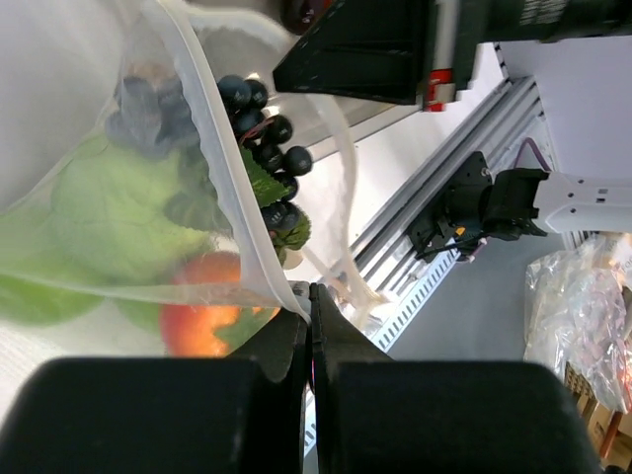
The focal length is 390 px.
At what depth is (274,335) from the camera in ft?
0.300

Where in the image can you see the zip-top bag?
[236,202]

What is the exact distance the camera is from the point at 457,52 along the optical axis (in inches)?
6.51

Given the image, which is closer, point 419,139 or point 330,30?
point 330,30

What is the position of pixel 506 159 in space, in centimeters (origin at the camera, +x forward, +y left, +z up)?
(66.4, -32.7, 14.1)

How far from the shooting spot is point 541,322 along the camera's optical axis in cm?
70.4

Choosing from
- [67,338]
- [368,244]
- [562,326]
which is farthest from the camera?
[562,326]

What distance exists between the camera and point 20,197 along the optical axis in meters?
0.301

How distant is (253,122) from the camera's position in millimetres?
206

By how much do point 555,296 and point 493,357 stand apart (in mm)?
167

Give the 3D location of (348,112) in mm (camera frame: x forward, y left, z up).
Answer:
(447, -36, 149)

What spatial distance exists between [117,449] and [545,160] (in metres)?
0.862

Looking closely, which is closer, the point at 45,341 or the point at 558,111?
the point at 45,341

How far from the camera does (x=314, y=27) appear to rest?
0.192 meters

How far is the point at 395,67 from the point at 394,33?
1.6cm

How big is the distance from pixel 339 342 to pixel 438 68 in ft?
0.458

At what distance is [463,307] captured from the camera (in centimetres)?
63.9

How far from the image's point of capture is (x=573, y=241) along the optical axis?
824mm
